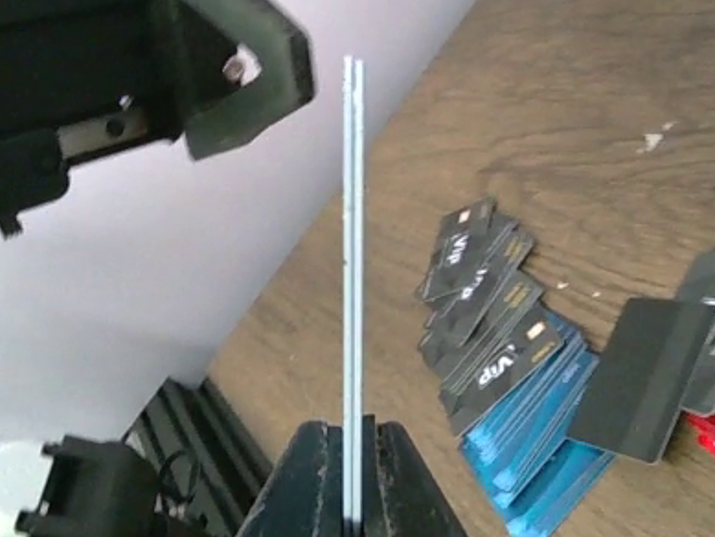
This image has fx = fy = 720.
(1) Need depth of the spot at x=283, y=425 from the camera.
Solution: 580 mm.
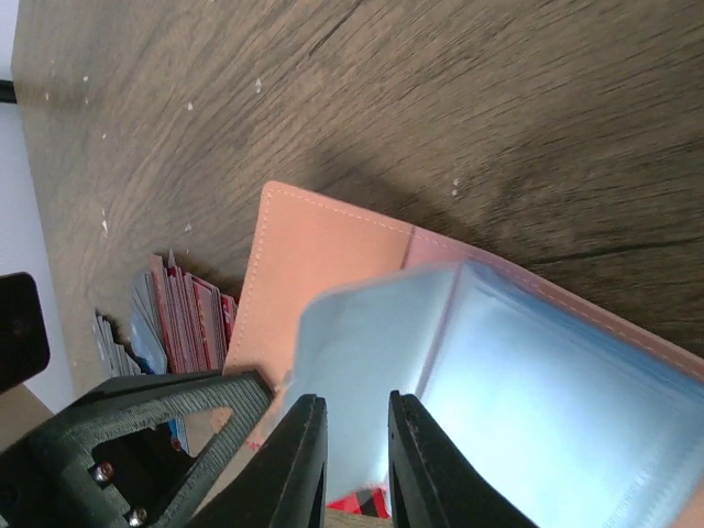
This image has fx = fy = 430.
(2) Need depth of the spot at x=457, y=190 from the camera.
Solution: 134 mm.
